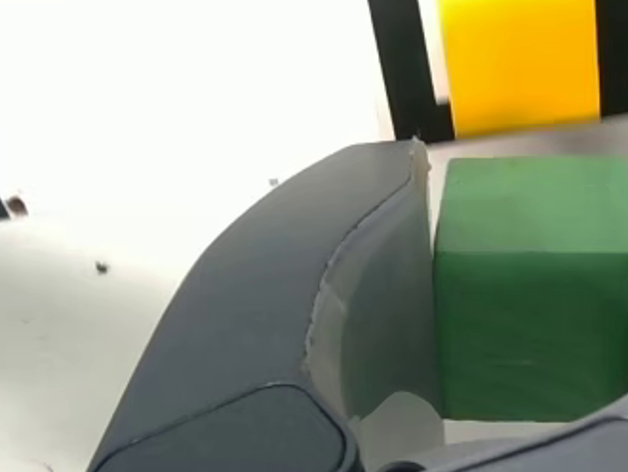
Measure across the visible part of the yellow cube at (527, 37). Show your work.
True span ≈ 3.9 cm
Opposite edges: (443, 48), (594, 29)
Span in the image = √((594 - 443)² + (48 - 29)²) = 152 px
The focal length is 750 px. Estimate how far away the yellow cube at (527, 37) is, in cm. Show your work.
Depth = focal length · true span / span in the image = 750 · 3.9 / 152 = 19.2 cm
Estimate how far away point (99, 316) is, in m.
0.33
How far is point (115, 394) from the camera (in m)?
0.35
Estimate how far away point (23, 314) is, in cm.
33.5
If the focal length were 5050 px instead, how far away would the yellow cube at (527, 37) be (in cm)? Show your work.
Depth = focal length · true span / span in the image = 5050 · 3.9 / 152 = 129.6 cm
